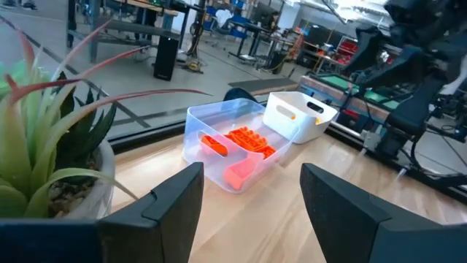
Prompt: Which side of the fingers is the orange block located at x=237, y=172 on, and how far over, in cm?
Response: 0.8 cm to the left

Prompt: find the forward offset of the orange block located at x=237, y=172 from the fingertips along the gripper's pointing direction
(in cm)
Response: roughly 19.6 cm

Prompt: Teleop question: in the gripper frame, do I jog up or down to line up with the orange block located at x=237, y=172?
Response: down

